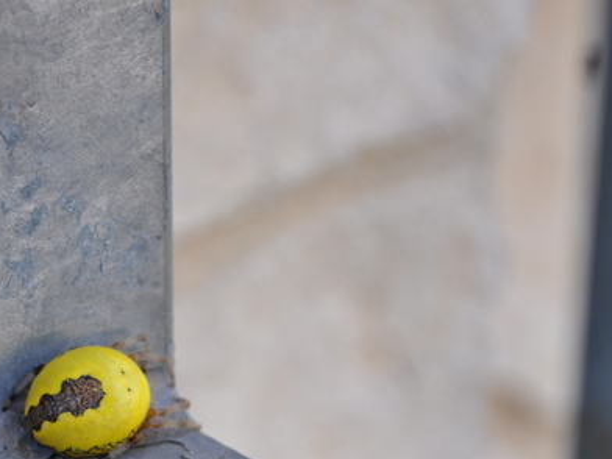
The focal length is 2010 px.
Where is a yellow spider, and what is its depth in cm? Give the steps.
Pixel: (96, 403)
Endpoints: (8, 403), (188, 405)
Span in the image = sqrt((188 - 8)**2 + (405 - 403)**2) = 180 px
Physical span ~ 1.9 cm
Distance = focal length * physical span / span in the image = 2010 * 1.9 / 180 = 21.2 cm
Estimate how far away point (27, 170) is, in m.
0.212
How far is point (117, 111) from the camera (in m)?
0.216
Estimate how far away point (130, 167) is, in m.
0.219
